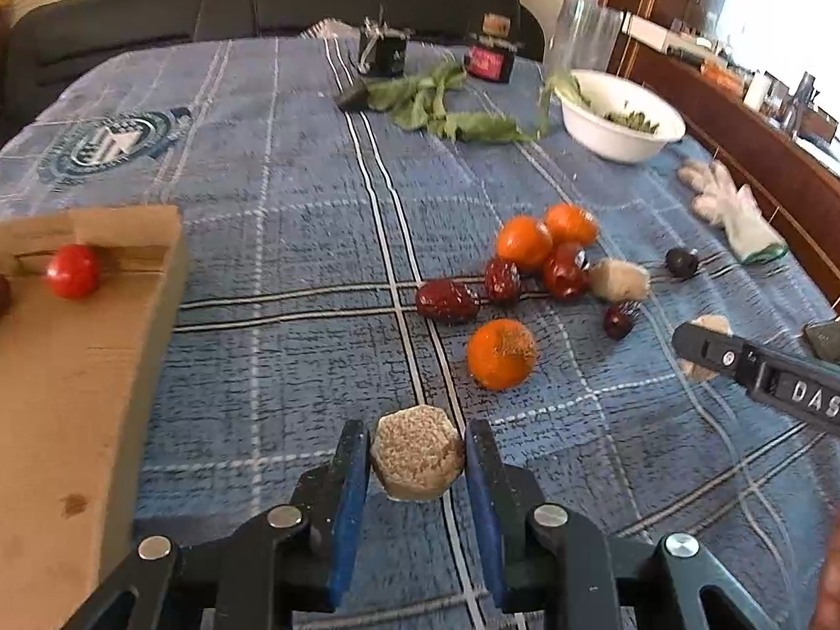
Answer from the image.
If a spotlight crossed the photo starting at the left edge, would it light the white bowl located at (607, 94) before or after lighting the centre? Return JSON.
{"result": "after"}
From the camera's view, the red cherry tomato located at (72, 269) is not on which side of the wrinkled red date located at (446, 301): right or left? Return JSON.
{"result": "right"}
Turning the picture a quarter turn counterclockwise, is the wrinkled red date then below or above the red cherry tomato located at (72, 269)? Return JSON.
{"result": "above"}
